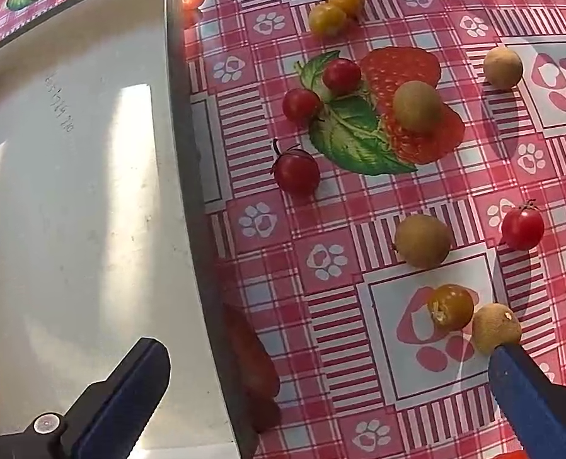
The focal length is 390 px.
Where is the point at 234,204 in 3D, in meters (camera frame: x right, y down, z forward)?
(-0.026, -0.013, 0.205)

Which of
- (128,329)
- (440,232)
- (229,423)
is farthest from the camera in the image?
(128,329)

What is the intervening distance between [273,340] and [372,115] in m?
0.131

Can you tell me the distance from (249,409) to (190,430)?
3.6cm

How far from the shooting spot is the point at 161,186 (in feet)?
0.680

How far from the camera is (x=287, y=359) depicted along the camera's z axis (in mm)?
190

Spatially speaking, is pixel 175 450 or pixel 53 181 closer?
pixel 175 450

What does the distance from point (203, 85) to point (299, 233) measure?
0.350ft

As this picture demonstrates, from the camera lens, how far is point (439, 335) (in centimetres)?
18.1

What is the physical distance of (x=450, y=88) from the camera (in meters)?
0.200

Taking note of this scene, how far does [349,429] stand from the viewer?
18.0cm

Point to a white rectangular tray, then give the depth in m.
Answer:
[71, 242], 0.210 m

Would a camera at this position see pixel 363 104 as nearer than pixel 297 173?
No

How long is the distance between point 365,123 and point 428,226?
0.227ft

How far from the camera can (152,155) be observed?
21.1cm

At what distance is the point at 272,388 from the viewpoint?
0.188 meters

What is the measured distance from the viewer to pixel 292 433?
183 millimetres

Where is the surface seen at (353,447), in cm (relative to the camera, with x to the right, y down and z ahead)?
(3.4, 11.4, 17.8)
